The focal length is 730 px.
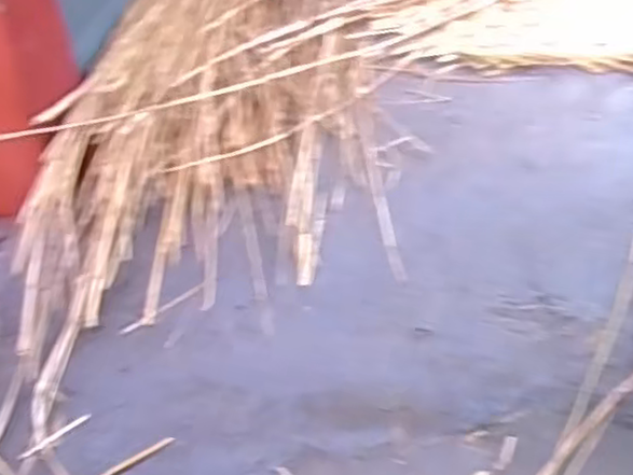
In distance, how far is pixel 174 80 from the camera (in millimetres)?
1709

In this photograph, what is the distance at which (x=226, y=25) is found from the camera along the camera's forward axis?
77.57 inches

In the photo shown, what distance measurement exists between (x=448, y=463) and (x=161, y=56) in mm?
1183

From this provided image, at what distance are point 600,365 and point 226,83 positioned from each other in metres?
1.046

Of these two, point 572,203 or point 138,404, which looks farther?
point 572,203

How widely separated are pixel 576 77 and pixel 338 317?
3.120 ft

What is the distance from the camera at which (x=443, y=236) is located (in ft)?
4.531

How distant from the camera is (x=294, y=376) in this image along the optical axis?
1196mm

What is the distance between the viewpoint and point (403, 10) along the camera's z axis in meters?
2.135

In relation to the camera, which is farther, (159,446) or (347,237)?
(347,237)

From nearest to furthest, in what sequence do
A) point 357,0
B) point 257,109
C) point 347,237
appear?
point 347,237 → point 257,109 → point 357,0

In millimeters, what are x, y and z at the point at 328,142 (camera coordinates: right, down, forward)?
(24, -203, 1591)

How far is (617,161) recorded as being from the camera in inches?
59.90

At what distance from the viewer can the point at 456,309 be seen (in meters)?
1.246

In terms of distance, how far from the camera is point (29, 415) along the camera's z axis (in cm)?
116.6

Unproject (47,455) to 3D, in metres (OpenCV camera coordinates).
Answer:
(-0.431, 0.349, 1.134)

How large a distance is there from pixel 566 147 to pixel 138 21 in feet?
3.591

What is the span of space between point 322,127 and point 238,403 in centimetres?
68.9

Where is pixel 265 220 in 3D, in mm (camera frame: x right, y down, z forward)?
(-98, -32, 1395)

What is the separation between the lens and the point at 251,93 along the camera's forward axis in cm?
171.5

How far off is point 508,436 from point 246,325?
0.463m

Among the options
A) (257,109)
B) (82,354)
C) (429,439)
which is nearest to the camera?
(429,439)

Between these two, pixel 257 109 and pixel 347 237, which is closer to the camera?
pixel 347 237
